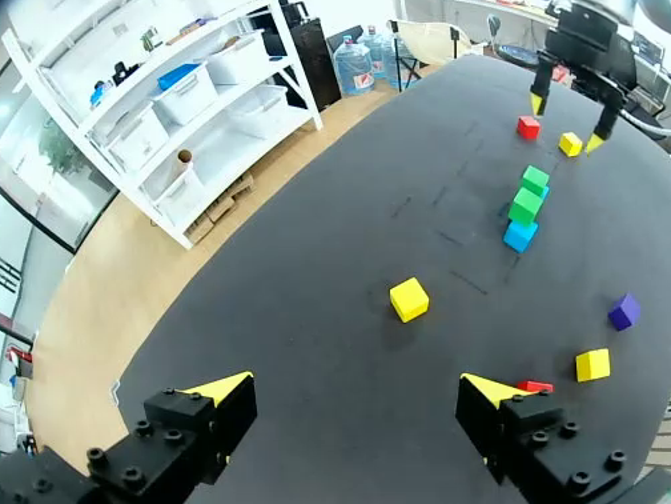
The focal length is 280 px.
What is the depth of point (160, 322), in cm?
36.1
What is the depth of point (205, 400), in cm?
7.1
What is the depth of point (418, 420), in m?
0.249
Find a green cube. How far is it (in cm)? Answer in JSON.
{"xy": [526, 203], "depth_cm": 26.4}
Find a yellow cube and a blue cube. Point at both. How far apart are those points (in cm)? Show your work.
Yellow cube: pixel (409, 296), depth: about 27.7 cm
Blue cube: pixel (518, 236), depth: about 28.6 cm
Offset across the image: about 15.2 cm
Depth offset = 28.6 - 27.7 = 0.9 cm
Total distance = sqrt(offset across the image^2 + depth offset^2) = sqrt(15.2^2 + 0.9^2) = 15.2 cm
